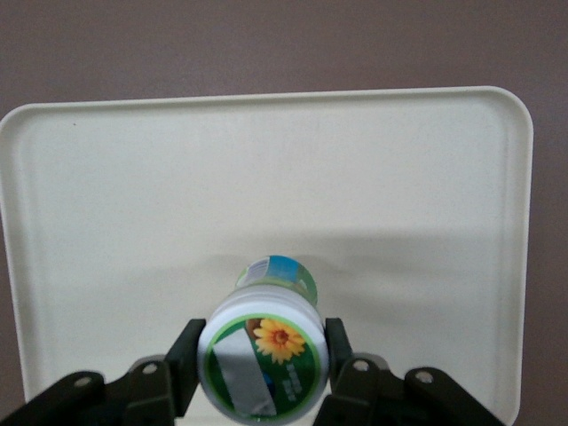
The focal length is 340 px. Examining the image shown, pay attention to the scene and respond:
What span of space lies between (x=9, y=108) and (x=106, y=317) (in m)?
0.175

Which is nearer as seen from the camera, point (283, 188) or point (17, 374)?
point (283, 188)

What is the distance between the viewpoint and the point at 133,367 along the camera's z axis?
105 mm

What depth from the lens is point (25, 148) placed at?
0.255m

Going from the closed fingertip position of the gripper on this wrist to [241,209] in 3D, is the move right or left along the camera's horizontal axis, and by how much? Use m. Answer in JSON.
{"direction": "left", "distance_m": 0.025}

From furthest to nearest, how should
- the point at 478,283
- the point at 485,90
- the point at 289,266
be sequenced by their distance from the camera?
the point at 478,283 → the point at 485,90 → the point at 289,266

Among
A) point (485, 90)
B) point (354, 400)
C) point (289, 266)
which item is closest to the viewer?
point (354, 400)

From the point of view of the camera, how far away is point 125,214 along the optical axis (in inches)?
10.23

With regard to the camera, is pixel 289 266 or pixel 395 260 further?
pixel 395 260

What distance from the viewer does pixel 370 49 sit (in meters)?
0.244

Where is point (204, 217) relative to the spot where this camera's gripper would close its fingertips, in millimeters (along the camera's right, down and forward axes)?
(-53, -50, 104)

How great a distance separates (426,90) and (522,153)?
84 millimetres

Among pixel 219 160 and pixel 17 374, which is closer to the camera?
pixel 219 160

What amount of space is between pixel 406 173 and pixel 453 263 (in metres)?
0.078

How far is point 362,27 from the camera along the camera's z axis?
0.242 m

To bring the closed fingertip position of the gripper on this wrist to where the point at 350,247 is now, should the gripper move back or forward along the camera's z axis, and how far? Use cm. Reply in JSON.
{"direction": "forward", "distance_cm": 10.3}

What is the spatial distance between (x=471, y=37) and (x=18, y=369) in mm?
434

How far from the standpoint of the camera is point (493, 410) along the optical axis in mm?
267

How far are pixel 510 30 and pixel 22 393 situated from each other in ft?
1.540

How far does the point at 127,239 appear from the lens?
26.2 centimetres

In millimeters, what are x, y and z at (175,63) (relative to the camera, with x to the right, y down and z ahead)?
(-82, -110, 248)

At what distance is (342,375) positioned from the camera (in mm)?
100

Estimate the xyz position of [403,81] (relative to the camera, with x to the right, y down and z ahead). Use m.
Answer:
(0.083, -0.096, 0.245)

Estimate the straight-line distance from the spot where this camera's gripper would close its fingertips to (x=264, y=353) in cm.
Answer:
2.3

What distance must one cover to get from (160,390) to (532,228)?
275 mm

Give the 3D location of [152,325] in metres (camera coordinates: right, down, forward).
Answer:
(-0.108, 0.088, 0.269)

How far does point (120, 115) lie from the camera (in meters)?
0.252
